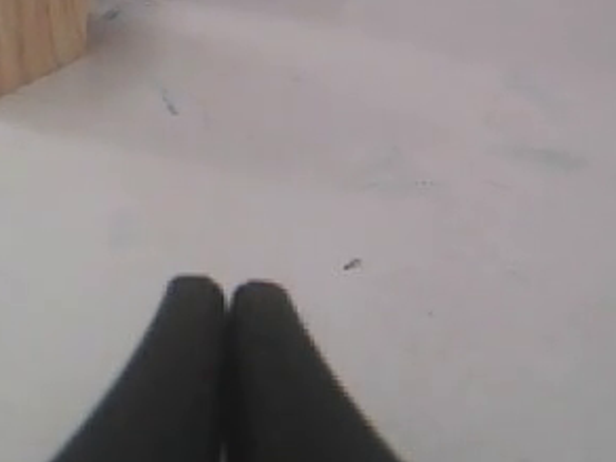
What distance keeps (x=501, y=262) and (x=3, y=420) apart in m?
0.172

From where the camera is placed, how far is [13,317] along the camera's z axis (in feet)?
1.045

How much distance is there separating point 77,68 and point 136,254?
107 mm

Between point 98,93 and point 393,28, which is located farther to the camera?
point 393,28

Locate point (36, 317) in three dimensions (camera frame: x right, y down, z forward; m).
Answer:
(-0.083, 0.026, 0.320)

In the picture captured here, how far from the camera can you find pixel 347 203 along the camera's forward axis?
0.376m

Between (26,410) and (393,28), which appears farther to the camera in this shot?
(393,28)

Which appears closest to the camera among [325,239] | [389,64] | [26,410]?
[26,410]

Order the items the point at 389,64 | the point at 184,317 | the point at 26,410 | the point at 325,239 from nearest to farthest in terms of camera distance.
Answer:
the point at 184,317 → the point at 26,410 → the point at 325,239 → the point at 389,64

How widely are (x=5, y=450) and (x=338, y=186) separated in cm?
15.2

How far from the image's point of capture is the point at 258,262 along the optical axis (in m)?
0.350

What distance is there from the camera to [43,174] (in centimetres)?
36.5

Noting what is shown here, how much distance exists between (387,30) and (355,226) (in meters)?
0.132

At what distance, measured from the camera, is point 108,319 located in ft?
1.060

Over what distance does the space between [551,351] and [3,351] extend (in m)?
0.168

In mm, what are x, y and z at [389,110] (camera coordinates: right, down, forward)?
(33, -48, 420)

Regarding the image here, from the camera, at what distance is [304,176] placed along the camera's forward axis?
38.4 centimetres

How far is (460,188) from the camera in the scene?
39.2cm

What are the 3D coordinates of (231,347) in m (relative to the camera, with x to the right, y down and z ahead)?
(-0.007, 0.011, 0.101)

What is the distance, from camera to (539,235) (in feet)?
1.242

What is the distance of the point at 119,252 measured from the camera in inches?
13.52

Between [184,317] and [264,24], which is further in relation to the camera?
[264,24]

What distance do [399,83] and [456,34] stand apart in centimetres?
5.1
